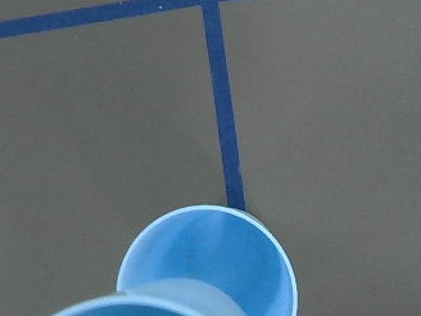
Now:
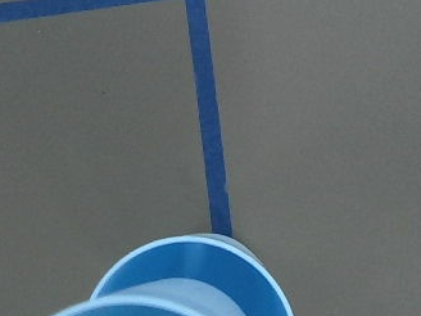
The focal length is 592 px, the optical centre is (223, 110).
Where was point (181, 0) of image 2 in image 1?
[198, 8]
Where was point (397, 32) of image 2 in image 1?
[390, 32]
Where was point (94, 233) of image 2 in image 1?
[126, 212]
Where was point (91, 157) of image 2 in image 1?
[123, 147]
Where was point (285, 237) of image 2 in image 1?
[292, 214]
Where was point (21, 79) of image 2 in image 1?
[61, 79]
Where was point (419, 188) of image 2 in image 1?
[411, 170]
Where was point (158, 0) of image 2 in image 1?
[178, 8]
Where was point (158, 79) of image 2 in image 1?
[179, 77]
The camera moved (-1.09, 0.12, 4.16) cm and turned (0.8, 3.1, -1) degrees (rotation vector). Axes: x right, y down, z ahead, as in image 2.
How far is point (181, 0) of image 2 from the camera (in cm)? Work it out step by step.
Same point in image 1: (198, 8)
Lens distortion: small
With the camera's turn undone = (198, 8) rotated by (-0.8, -3.1, 1) degrees = (168, 15)
Shift in y = 15 − 0 = 15 px
Pixels from centre = 15 − 110 = -95 px
Depth = (focal length × move down − pixels from centre × move ahead) ÷ shift = (592 × 0.12 − (-95) × 4.16) ÷ 15 = (71.04 − (-395.2)) ÷ 15 = 466.24 ÷ 15 = 31.1 cm
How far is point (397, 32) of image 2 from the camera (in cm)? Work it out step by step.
Same point in image 1: (390, 32)
Lens distortion: small
With the camera's turn undone = (390, 32) rotated by (-0.8, -3.1, 1) degrees = (357, 44)
Shift in x = 357 − 397 = -40 px
Pixels from centre = 357 − 223 = 134 px
Depth = (focal length × move right − pixels from centre × move ahead) ÷ shift = (592 × (-1.09) − 134 × 4.16) ÷ (-40) = (-645.28 − 557.44) ÷ (-40) = -1202.72 ÷ (-40) = 30.1 cm
